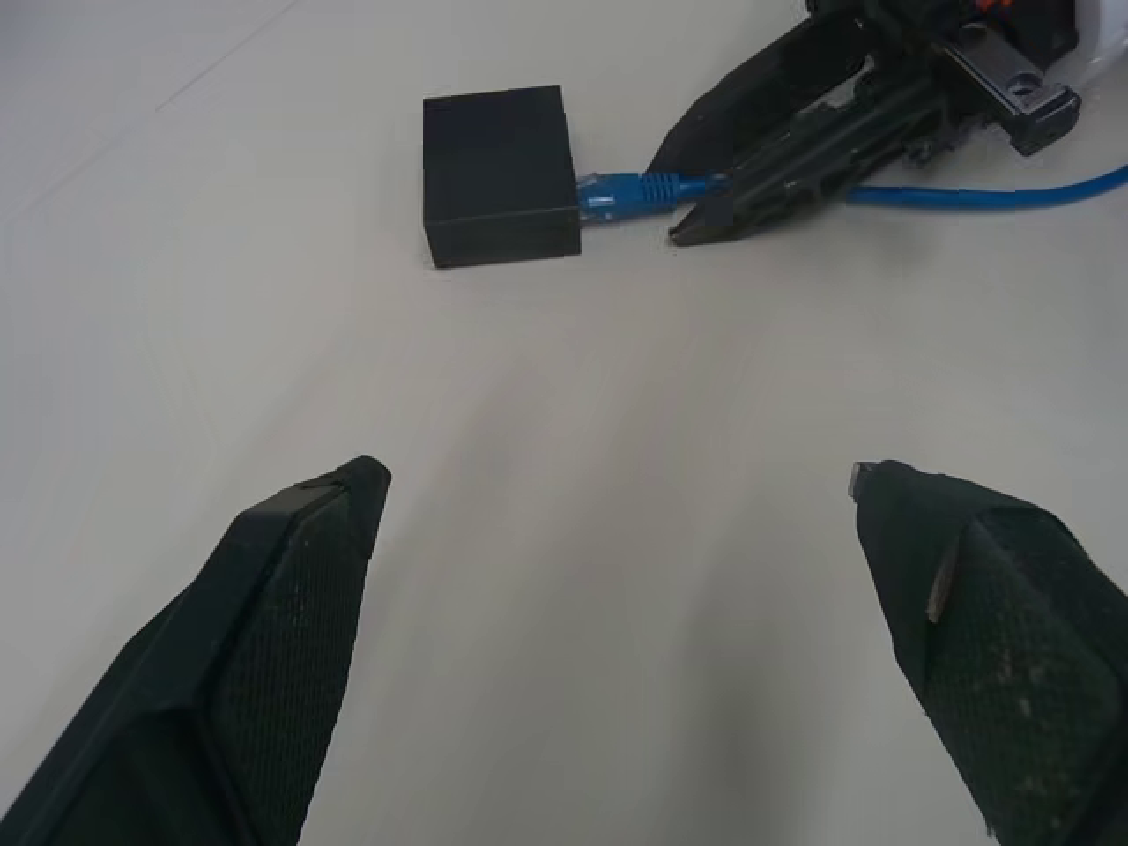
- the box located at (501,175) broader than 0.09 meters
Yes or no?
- no
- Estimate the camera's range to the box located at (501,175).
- Roughly 20.4 centimeters.
